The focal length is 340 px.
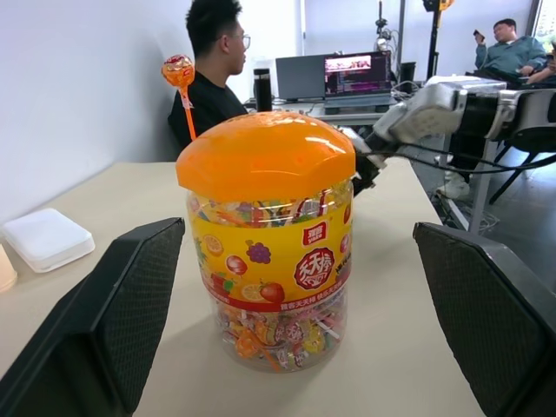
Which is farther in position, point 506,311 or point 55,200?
point 55,200

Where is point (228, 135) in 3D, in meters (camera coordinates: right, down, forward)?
(-0.034, -0.053, 0.245)

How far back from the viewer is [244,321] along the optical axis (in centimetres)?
27.5

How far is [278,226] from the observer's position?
0.754 ft

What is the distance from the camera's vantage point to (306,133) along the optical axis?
0.779ft

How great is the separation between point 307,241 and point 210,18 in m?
1.019

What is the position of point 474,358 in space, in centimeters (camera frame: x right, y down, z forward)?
(4.2, 3.2, 7.2)

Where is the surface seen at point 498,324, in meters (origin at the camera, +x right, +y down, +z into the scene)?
(0.043, 0.022, 0.065)

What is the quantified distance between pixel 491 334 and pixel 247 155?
0.592 feet

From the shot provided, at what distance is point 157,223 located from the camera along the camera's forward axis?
3.60 inches

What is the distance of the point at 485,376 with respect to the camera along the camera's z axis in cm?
6.9

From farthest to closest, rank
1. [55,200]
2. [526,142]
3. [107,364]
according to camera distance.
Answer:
[55,200], [526,142], [107,364]

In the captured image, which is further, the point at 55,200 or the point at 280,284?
the point at 55,200

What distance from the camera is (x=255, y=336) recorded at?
27.8 centimetres

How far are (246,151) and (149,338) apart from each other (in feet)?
0.548

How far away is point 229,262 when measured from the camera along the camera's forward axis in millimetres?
251

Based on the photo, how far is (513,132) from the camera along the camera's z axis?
389 mm

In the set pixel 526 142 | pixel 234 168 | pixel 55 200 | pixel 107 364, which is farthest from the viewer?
pixel 55 200

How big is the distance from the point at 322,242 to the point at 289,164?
2.47 inches

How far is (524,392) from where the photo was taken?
60mm

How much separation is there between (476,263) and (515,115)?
0.407m

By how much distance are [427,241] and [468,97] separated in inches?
14.79

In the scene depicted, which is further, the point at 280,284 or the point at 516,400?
the point at 280,284
